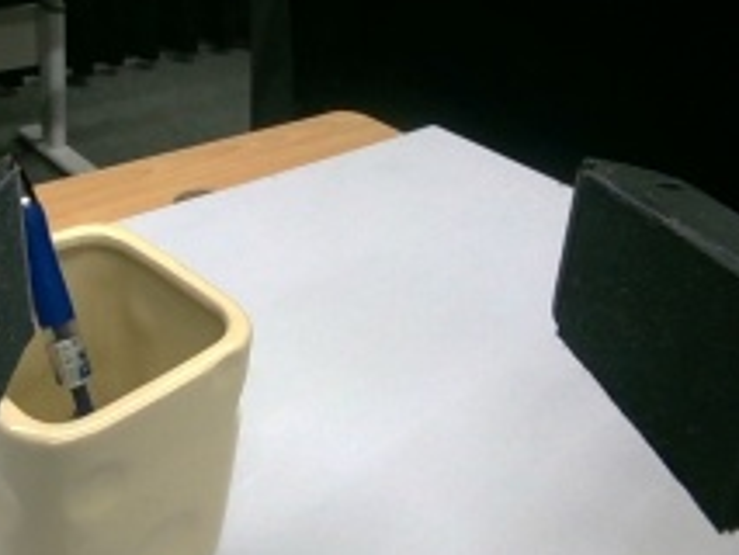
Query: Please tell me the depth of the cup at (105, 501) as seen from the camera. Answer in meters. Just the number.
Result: 0.19
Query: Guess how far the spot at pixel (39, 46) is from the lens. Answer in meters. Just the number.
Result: 1.72
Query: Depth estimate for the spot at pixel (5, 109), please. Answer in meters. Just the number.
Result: 2.05
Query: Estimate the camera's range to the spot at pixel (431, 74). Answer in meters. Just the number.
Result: 1.35
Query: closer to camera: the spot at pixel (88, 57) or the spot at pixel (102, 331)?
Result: spot at pixel (102, 331)
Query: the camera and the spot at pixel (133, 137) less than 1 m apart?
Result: No
